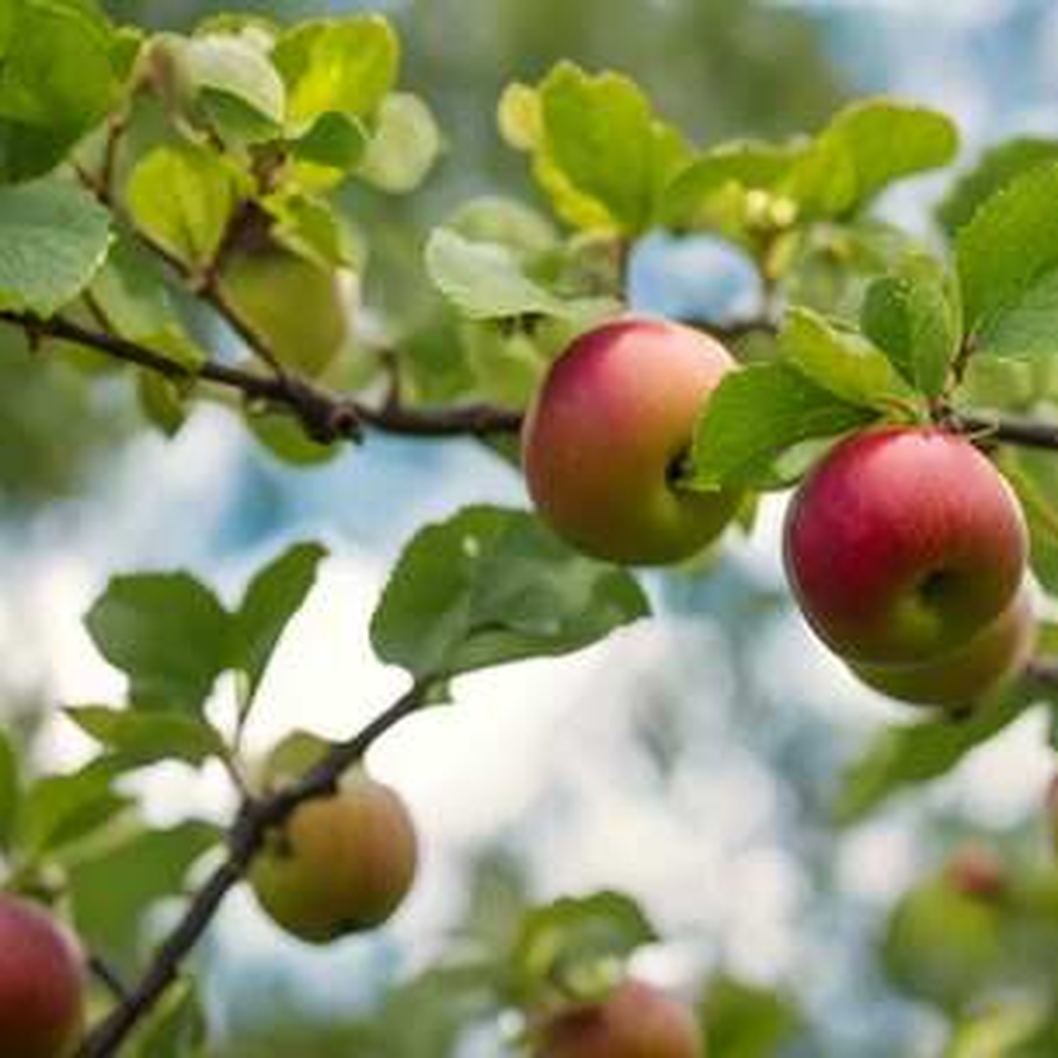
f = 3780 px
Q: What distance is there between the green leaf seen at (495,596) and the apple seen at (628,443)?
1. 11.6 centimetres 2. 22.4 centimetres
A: 1
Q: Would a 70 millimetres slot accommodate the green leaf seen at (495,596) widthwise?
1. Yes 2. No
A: 1
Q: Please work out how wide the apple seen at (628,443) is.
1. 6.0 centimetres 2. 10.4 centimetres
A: 1
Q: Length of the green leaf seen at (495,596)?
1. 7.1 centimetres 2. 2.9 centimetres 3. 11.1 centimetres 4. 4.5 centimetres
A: 1
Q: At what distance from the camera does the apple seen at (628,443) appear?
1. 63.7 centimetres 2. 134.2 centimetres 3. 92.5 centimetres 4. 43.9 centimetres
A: 3
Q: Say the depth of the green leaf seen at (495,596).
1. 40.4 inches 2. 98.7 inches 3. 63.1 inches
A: 1
